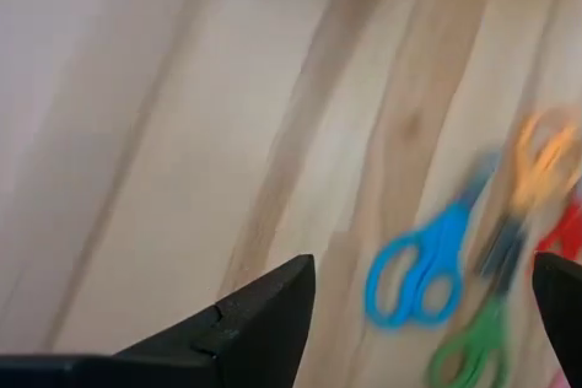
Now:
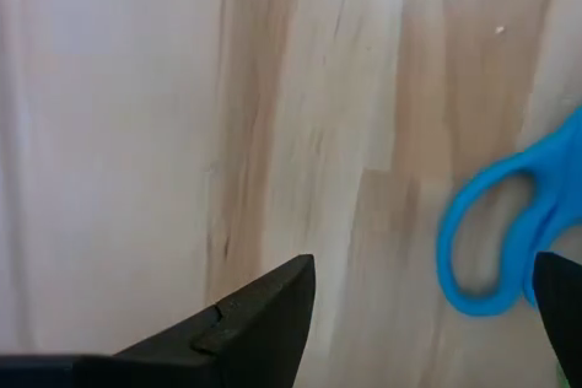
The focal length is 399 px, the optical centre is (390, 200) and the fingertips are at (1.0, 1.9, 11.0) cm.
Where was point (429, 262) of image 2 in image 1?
[360, 296]
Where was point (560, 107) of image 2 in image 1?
[433, 212]
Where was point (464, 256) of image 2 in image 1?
[381, 291]
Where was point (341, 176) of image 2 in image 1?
[320, 233]
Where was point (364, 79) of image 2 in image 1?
[342, 184]
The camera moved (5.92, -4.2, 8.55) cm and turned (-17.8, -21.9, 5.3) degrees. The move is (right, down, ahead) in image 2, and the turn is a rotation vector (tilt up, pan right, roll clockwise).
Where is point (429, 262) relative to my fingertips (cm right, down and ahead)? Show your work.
In image 1: (360, 296)
Lens distortion: small
With the camera's turn undone = (360, 296) rotated by (17.8, 21.9, -5.3) degrees = (520, 165)
Parallax in y = 165 − 262 = -97 px
Pixels from centre = 165 − 200 = -35 px
Depth = (focal length × move down − pixels from centre × move ahead) / parallax = (399 × (-4.2) − (-35) × 8.55) / (-97) = (-1675.8 − (-299.25)) / (-97) = -1376.55 / (-97) = 14.2 cm
Right of the camera = (x − centre x) × depth / focal length = (429 − 390) × 14.2 / 399 = 1.4 cm
Down from the camera = (y − centre y) × depth / focal length = (262 − 200) × 14.2 / 399 = 2.2 cm
Offset = (right, down, depth) − fingertips = (1.4, 2.2, 14.2) − (1.0, 1.9, 11.0) = (0.4, 0.3, 3.2) cm
Would the fingertips close on that exact spot? no
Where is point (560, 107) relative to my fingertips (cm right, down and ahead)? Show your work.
In image 1: (433, 212)
Lens distortion: small
With the camera's turn undone = (433, 212) rotated by (17.8, 21.9, -5.3) degrees = (605, 64)
Parallax in x = 605 − 560 = 45 px
Pixels from centre = 605 − 390 = 215 px
Depth = (focal length × move right − pixels from centre × move ahead) / parallax = (399 × 5.92 − 215 × 8.55) / 45 = (2362.08 − 1838.25) / 45 = 523.83 / 45 = 11.6 cm
Right of the camera = (x − centre x) × depth / focal length = (560 − 390) × 11.6 / 399 = 4.9 cm
Down from the camera = (y − centre y) × depth / focal length = (107 − 200) × 11.6 / 399 = -2.7 cm
Offset = (right, down, depth) − fingertips = (4.9, -2.7, 11.6) − (1.0, 1.9, 11.0) = (3.9, -4.6, 0.6) cm
Would the fingertips close on that exact spot? no
